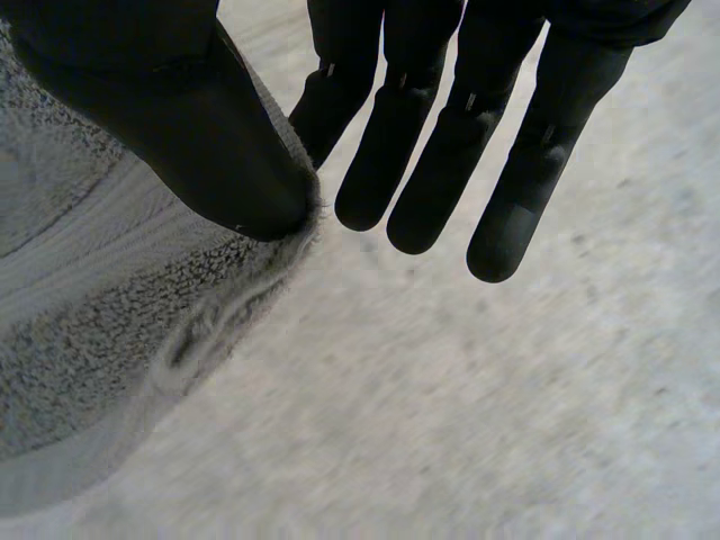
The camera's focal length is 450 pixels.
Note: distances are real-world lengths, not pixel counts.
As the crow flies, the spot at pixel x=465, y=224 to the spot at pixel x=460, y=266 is 0.053 m.
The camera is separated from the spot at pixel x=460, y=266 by 0.563 m.
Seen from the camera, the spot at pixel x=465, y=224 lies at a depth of 0.564 m.
